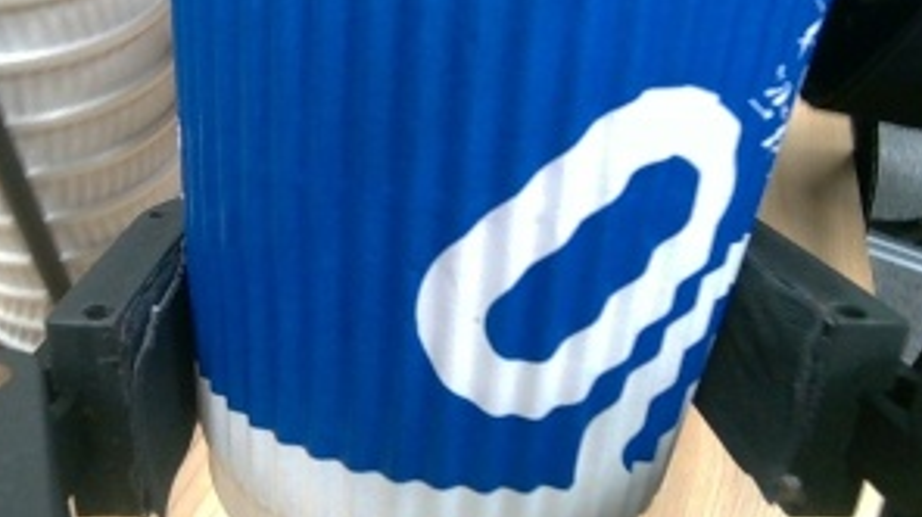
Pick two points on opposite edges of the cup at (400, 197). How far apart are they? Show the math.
True span: about 5.5 cm
Edge pixels: (185, 197), (758, 197)
Span in the image = 758 - 185 = 573 px
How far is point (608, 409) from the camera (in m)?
0.06
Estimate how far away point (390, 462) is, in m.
0.06
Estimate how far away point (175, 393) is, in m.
0.08
